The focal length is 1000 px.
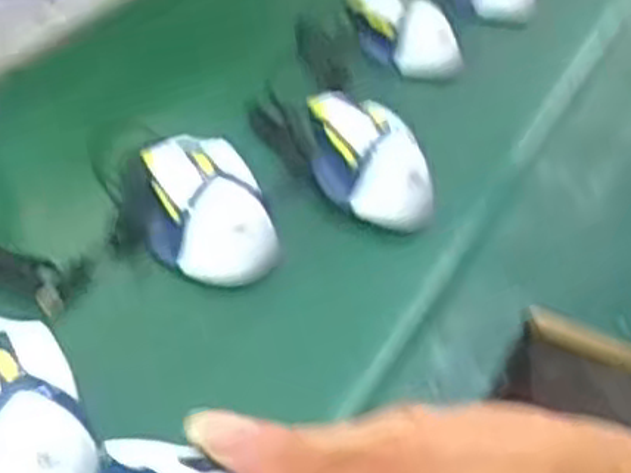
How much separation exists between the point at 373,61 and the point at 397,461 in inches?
25.56

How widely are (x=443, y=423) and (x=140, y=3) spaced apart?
2.210 ft

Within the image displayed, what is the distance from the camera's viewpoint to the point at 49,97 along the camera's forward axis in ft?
2.592

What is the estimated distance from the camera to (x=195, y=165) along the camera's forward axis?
66.6 cm

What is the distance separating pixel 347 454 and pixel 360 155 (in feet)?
1.388

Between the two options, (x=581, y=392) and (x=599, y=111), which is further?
(x=599, y=111)

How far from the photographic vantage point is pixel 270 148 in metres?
0.758

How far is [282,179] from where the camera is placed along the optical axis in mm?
735

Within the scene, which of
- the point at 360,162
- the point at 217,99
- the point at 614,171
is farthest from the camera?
the point at 614,171

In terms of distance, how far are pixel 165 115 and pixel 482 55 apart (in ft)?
1.238

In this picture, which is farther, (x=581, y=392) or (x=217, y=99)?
(x=217, y=99)

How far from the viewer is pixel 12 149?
75.2 cm

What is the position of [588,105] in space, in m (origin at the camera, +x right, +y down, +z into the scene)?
(0.260, -0.125, 0.949)

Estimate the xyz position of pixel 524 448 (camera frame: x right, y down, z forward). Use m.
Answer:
(0.059, 0.060, 0.280)

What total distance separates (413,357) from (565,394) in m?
0.145

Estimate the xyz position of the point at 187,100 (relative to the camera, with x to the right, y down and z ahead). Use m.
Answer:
(-0.101, -0.107, 0.788)

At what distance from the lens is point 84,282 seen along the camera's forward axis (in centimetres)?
64.1

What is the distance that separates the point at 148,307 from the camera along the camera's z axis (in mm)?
659

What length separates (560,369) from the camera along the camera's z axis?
673 mm

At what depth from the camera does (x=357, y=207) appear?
2.260ft

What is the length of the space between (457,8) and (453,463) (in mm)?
812

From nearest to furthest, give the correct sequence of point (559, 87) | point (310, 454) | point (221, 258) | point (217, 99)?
1. point (310, 454)
2. point (221, 258)
3. point (217, 99)
4. point (559, 87)
